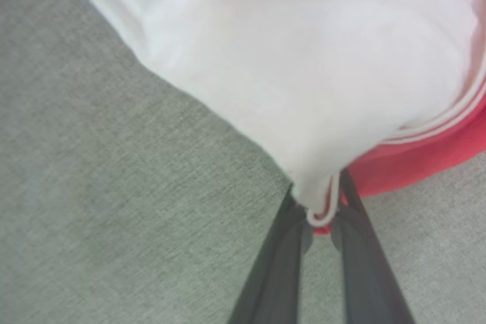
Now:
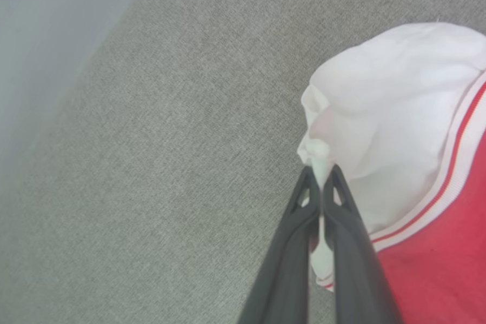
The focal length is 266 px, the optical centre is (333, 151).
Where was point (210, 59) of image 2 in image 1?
out of view
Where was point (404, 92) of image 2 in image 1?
out of view
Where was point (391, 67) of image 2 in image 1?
out of view
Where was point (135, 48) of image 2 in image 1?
out of view
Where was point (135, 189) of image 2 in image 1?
out of view
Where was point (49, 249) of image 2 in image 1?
out of view
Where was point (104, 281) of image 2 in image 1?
out of view
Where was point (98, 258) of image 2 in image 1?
out of view
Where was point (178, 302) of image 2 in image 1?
out of view
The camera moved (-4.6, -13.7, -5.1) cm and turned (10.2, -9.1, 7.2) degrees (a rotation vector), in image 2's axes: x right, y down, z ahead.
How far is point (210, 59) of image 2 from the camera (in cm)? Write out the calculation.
Same point in image 1: out of view, so can't triangulate
Depth by eye ≈ 17.5 cm
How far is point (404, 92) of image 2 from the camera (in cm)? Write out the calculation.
Same point in image 1: out of view, so can't triangulate
Depth by eye ≈ 15.2 cm
